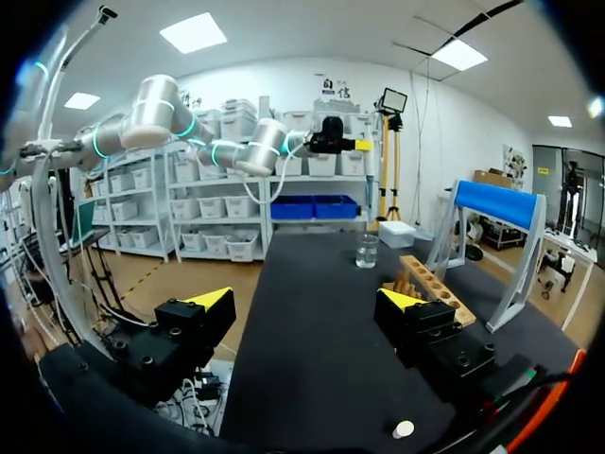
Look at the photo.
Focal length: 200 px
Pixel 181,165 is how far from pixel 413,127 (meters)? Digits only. 3.01
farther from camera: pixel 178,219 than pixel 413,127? No
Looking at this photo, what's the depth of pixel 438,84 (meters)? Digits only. 2.10
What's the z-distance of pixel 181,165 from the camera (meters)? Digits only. 1.87
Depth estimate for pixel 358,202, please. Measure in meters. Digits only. 2.50
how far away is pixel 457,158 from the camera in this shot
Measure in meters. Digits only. 2.39
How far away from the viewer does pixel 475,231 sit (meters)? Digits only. 2.13
